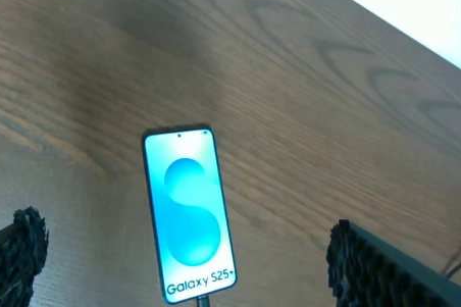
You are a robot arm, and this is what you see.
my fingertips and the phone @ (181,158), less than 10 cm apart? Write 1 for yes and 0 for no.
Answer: 0
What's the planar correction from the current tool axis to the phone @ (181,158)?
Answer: 0.6 cm left; 10.2 cm down
